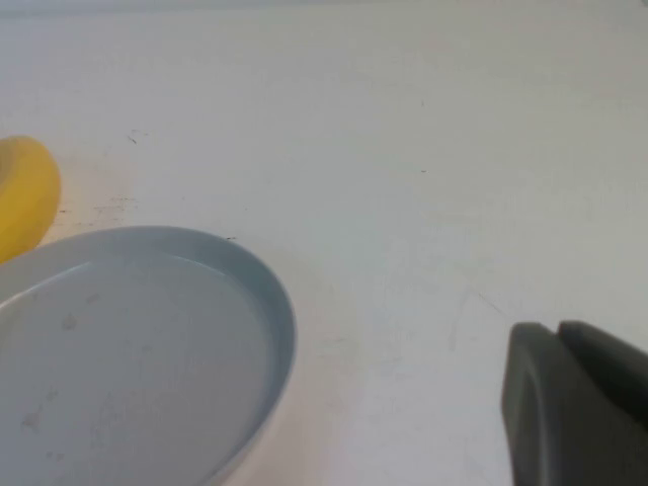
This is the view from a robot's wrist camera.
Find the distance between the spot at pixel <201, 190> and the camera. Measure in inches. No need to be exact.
About 15 inches from the camera.
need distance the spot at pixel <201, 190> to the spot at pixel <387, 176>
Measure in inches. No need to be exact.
Close to 5 inches.
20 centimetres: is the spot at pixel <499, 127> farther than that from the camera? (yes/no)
yes
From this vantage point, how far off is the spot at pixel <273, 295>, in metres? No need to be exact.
I'd say 0.30 metres.
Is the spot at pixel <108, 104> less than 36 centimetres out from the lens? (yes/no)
no
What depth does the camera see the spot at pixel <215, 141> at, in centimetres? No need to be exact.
Roughly 44 centimetres.
